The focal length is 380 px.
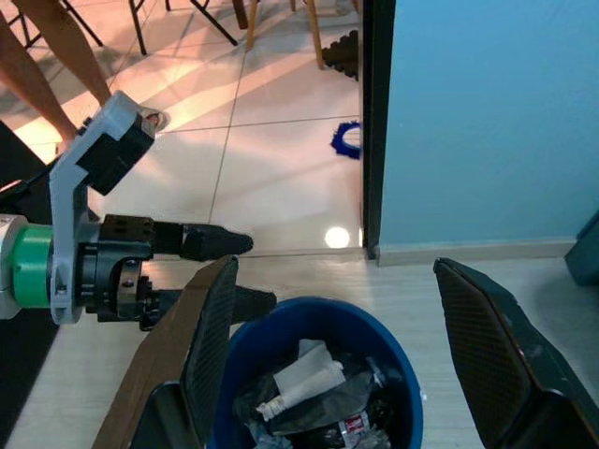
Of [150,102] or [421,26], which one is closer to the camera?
[421,26]

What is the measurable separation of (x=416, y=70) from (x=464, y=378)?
0.479 meters

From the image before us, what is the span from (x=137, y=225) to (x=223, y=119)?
1.105 metres

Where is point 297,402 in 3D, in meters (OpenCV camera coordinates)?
(-0.004, 0.274, 0.582)

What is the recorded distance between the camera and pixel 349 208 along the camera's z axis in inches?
39.51

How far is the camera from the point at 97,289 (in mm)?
212

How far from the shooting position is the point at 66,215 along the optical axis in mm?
194

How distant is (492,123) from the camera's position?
560 mm

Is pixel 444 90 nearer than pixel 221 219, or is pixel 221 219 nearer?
pixel 444 90

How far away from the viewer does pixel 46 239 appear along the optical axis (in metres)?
0.209

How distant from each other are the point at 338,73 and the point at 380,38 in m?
0.916

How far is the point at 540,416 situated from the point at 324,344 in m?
0.589

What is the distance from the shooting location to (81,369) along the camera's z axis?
86.2 centimetres

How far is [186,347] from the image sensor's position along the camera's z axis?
0.072 m

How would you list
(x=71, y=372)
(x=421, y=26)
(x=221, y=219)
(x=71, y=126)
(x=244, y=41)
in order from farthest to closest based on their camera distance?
(x=244, y=41) → (x=71, y=126) → (x=221, y=219) → (x=71, y=372) → (x=421, y=26)

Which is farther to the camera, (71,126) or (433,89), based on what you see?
(71,126)

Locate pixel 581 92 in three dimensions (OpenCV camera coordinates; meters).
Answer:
(0.374, -0.172, 0.510)

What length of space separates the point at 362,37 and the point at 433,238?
0.481 meters

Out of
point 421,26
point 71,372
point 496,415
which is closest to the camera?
point 496,415

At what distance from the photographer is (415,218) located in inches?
30.42

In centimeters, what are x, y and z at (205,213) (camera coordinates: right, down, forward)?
(-25.9, -2.1, 105.6)

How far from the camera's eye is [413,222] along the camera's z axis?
782 millimetres

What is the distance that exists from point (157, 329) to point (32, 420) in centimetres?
100.2
